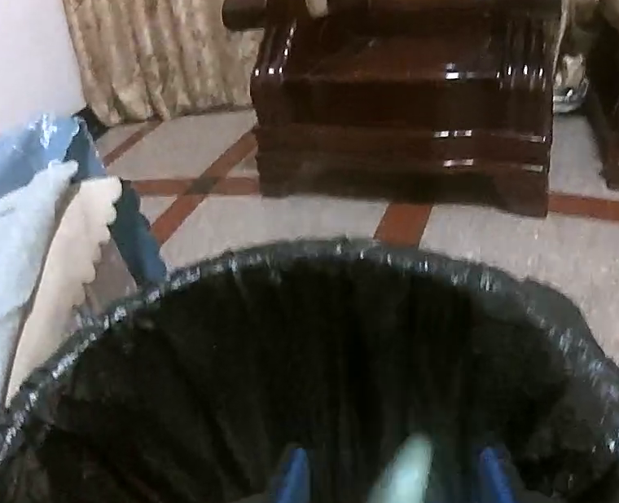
Prompt: Determine the distance from pixel (365, 264) to pixel (471, 340).
a: 0.14 m b: 0.08 m
Response: b

Prompt: Which lies at the greater depth: pixel (477, 40) or pixel (471, 340)?
a: pixel (471, 340) b: pixel (477, 40)
Response: b

Prompt: Depth reading at pixel (190, 169)?
a: 3.18 m b: 1.81 m
Response: b

Prompt: What's the distance between pixel (190, 169) and pixel (477, 40)?
a: 1.08 m b: 2.09 m
Response: a

Prompt: Distance from camera: which is greater, pixel (365, 264) or pixel (384, 213)?
a: pixel (384, 213) b: pixel (365, 264)
Response: a

